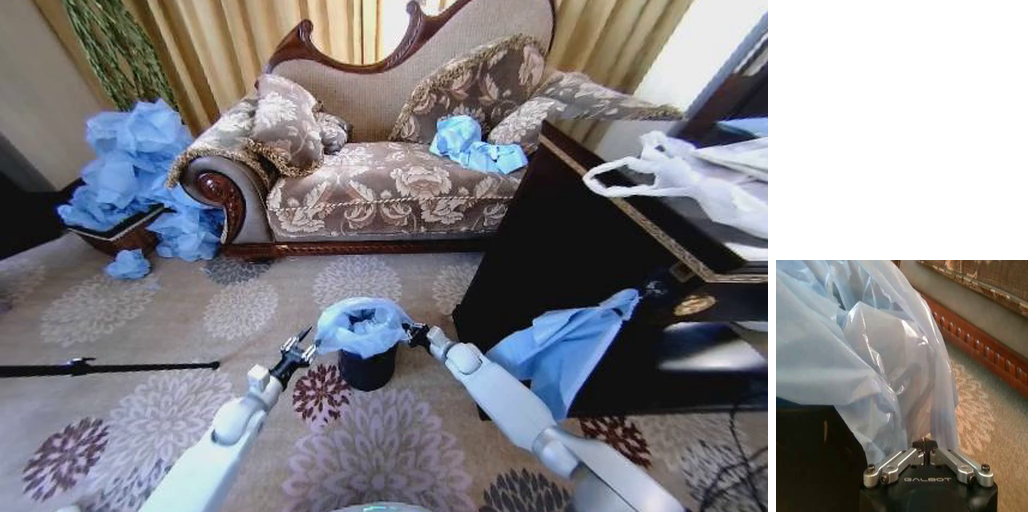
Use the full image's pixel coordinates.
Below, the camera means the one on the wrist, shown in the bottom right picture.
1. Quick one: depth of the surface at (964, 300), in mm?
619 mm
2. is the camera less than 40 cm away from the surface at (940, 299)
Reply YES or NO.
NO
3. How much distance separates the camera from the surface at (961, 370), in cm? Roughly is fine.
72 cm
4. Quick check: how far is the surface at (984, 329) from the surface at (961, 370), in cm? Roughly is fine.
17 cm
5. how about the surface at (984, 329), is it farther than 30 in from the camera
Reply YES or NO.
NO
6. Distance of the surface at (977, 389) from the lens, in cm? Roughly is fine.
66 cm
